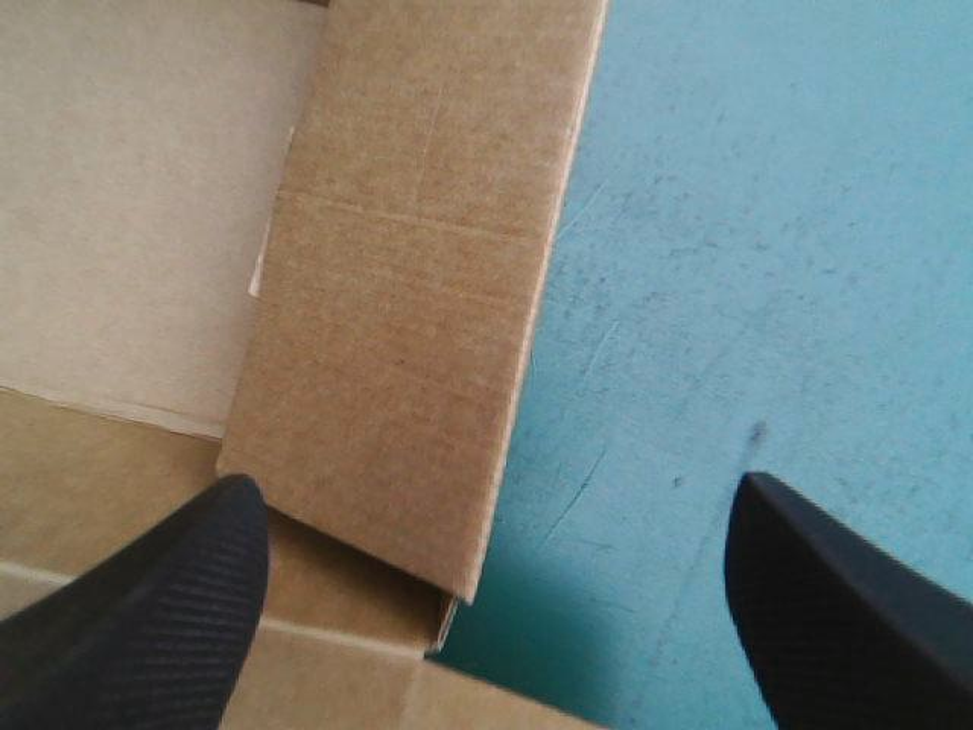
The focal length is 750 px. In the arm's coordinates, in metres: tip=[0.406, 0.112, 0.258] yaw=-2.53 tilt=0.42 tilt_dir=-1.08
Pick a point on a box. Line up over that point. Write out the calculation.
Box: at (154, 114)
Spot straight below the gripper: (475, 475)
Error right in the picture ~ -0.124 m
Error up in the picture ~ 0.124 m
Picture right, in the arm's axes = (cos(yaw), sin(yaw)) = (cos(-2.53), sin(-2.53)) = (-0.819, -0.574)
Picture up, in the arm's axes = (-sin(yaw), cos(yaw)) = (0.574, -0.819)
Move = error right * picture right + error up * picture up = -0.124 * (-0.819, -0.574) + 0.124 * (0.574, -0.819) = (0.173, -0.030) m
Target = tip + move = (0.406, 0.112) + (0.173, -0.030) = (0.579, 0.082) m
Length of the move = sqrt(0.173**2 + (-0.030)**2) = 0.176 m
Lined up to begin with (within 0.02 m)? 0.176 >= 0.02, so no
